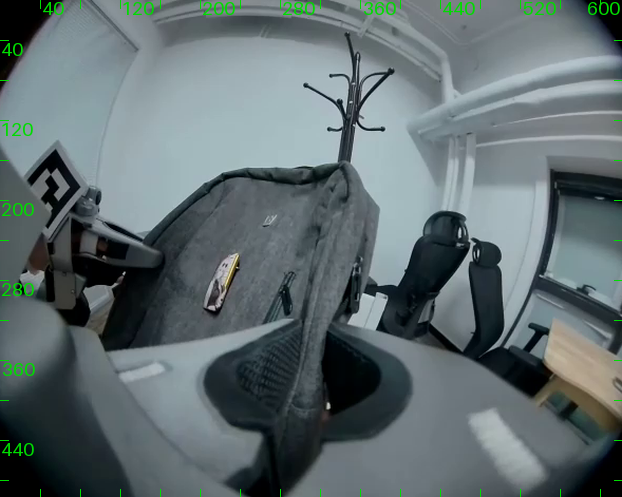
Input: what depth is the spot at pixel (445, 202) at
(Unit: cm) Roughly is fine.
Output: 119 cm
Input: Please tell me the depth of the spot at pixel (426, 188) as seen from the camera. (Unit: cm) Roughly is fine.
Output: 145 cm
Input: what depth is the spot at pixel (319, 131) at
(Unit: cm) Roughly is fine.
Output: 114 cm
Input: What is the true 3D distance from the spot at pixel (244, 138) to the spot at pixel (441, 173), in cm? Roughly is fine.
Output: 210 cm
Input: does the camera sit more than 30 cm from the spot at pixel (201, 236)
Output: No
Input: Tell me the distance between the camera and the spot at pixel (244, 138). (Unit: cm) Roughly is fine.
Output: 105 cm
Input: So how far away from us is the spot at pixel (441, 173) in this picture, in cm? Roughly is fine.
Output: 144 cm
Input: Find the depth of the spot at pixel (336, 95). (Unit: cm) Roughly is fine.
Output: 106 cm
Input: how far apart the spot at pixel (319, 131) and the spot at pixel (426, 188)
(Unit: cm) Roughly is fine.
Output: 129 cm
